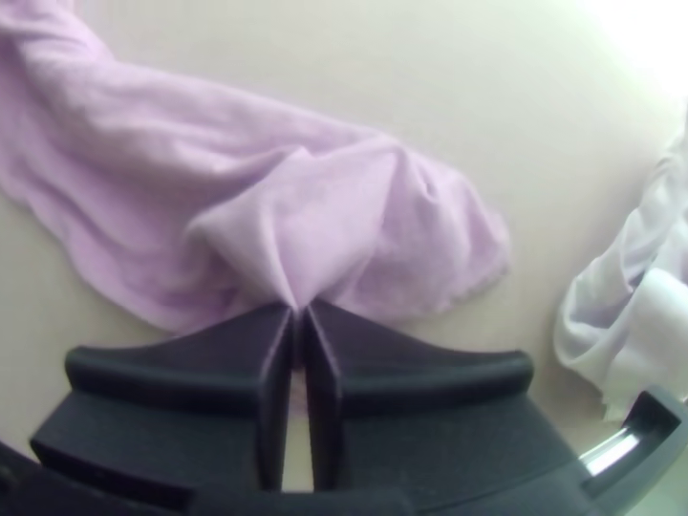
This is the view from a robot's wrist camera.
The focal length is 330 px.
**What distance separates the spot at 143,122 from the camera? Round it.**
Along the camera's viewing axis, the spot at 143,122 is 13 cm out.

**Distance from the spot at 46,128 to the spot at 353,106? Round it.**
The direct distance between the spot at 353,106 and the spot at 46,128 works out to 18 cm.

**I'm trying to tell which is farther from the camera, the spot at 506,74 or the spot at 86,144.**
Of the spot at 506,74 and the spot at 86,144, the camera is farther from the spot at 506,74.

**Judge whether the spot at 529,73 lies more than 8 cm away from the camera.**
yes

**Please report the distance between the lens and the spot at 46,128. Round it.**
Measured from the camera, the spot at 46,128 is 12 cm away.

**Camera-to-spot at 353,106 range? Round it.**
In this image, the depth of the spot at 353,106 is roughly 15 cm.

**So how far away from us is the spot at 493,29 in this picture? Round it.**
From the viewpoint of this photo, the spot at 493,29 is 15 cm away.

